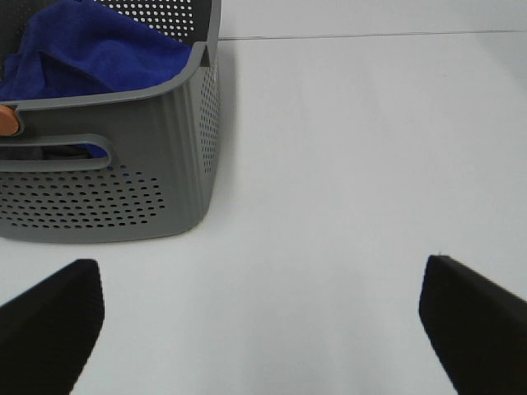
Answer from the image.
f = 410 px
To be in line with the grey perforated basket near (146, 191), the fingertips should slide 95 mm left.
Your fingertips get to the blue plush towel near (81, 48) if you move the hand 203 mm left, 46 mm up and 398 mm forward.
